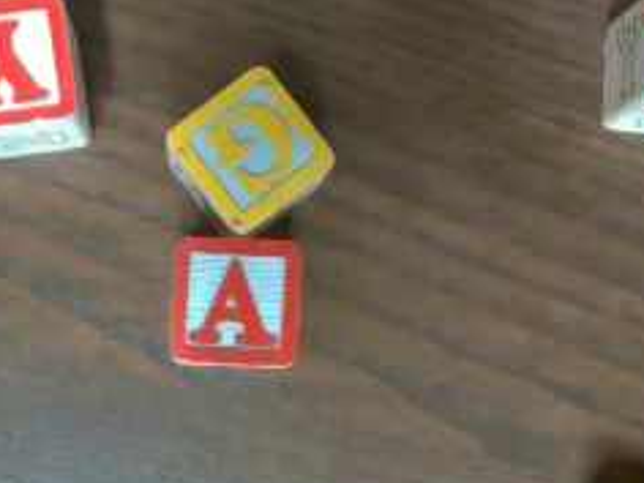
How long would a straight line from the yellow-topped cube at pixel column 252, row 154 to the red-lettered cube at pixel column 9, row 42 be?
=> From the yellow-topped cube at pixel column 252, row 154 to the red-lettered cube at pixel column 9, row 42 it is 6.2 cm.
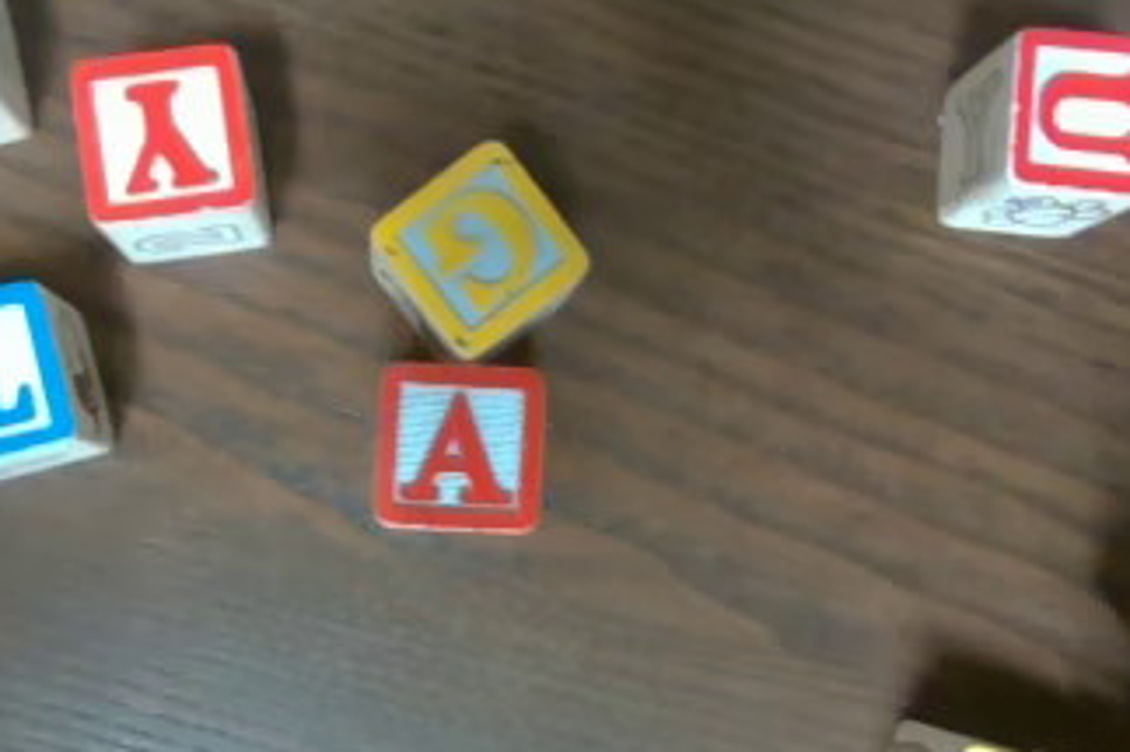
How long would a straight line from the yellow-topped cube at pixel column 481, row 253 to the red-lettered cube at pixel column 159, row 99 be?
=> From the yellow-topped cube at pixel column 481, row 253 to the red-lettered cube at pixel column 159, row 99 it is 6.4 cm.
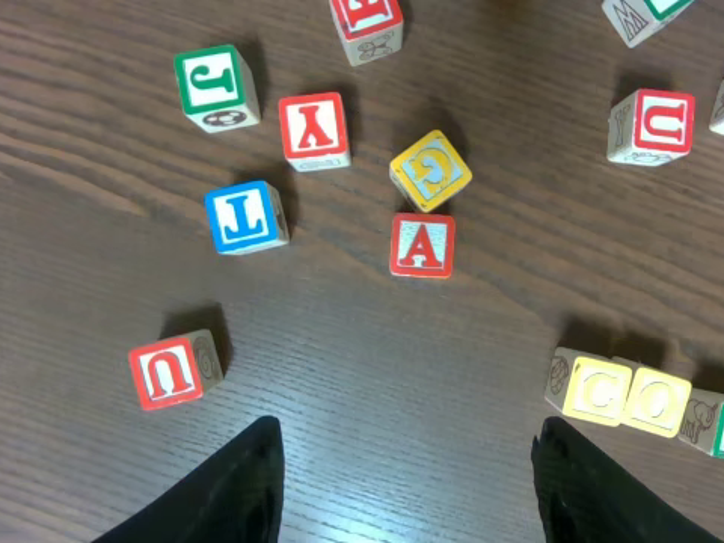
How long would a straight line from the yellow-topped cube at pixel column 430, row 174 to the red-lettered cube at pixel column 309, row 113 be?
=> From the yellow-topped cube at pixel column 430, row 174 to the red-lettered cube at pixel column 309, row 113 it is 6.5 cm.
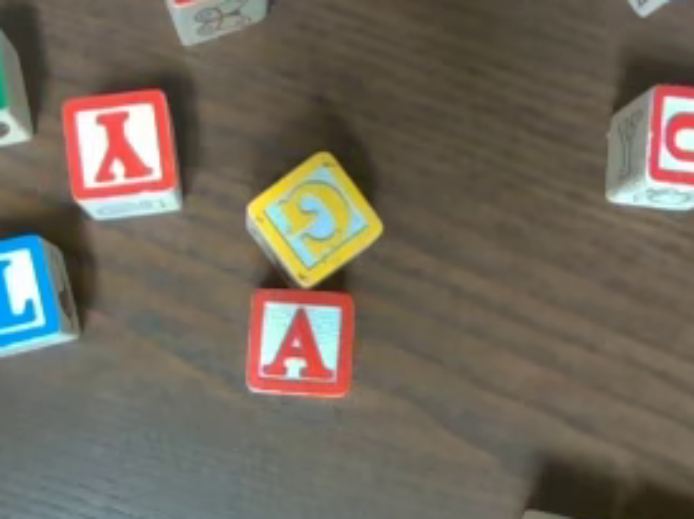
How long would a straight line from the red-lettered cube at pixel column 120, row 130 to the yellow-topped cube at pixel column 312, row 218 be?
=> From the red-lettered cube at pixel column 120, row 130 to the yellow-topped cube at pixel column 312, row 218 it is 6.1 cm.
